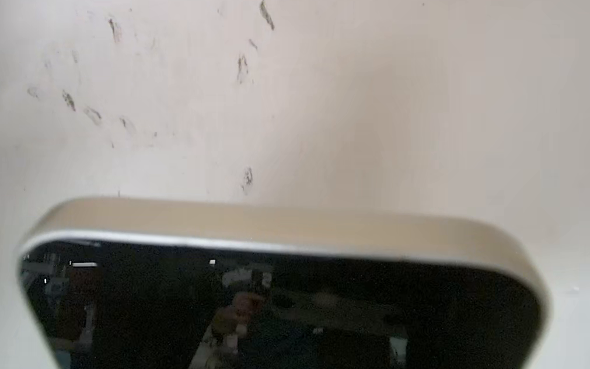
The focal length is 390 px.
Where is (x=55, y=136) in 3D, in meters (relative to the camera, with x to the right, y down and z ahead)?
(-0.112, -0.021, 0.179)

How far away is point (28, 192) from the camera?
0.582 feet

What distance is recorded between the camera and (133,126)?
176mm

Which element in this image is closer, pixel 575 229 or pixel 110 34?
pixel 575 229

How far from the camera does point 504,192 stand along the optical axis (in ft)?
0.525

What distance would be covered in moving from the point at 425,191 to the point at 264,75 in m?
0.081

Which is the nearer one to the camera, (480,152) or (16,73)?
(480,152)

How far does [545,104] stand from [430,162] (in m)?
0.048

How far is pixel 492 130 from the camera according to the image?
0.163 metres

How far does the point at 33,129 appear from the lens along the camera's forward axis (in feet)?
0.591

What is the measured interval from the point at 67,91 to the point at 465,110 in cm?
17.6

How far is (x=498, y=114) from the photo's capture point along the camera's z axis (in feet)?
0.536

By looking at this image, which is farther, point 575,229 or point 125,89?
point 125,89

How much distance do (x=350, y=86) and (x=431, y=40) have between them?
3.7 centimetres

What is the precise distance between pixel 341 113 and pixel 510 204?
0.245ft

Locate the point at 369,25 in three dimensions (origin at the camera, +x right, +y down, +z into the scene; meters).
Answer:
(0.031, -0.062, 0.170)

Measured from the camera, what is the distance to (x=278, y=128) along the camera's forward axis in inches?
6.65

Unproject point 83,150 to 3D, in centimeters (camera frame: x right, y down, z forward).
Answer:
(-9.8, -1.5, 17.7)

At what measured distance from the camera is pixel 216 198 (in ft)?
0.552

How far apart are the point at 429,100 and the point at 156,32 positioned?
0.123 meters

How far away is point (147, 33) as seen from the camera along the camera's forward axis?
0.179 m
